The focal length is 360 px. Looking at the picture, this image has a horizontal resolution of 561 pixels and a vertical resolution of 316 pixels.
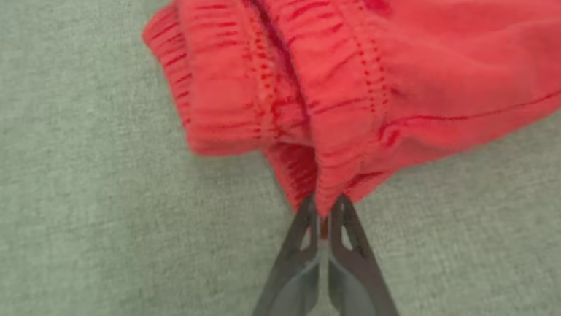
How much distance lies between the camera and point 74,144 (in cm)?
12.1

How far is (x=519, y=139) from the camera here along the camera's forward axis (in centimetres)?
12.0

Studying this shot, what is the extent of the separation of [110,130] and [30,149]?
0.025 metres

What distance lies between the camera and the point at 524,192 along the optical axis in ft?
0.369

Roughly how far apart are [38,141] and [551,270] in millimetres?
170

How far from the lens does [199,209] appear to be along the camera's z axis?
112 millimetres

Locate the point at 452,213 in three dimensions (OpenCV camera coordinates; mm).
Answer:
(55, 18, 110)

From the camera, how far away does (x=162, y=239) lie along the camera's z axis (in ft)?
0.356

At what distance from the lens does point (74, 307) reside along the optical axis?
102 millimetres

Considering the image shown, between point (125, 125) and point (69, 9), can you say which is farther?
point (69, 9)

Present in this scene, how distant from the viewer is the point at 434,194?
0.112 metres

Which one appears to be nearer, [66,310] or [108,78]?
[66,310]

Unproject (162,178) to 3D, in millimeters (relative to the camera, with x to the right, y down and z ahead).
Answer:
(-36, 6, 116)

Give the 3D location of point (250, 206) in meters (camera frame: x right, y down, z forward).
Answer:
(-0.009, 0.015, 0.112)

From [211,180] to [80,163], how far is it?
0.136 feet

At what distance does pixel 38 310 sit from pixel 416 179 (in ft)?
0.383

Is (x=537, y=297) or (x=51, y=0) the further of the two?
(x=51, y=0)

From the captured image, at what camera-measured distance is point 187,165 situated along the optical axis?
117 mm

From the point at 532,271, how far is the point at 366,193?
58 mm

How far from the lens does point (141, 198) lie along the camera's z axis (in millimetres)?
113
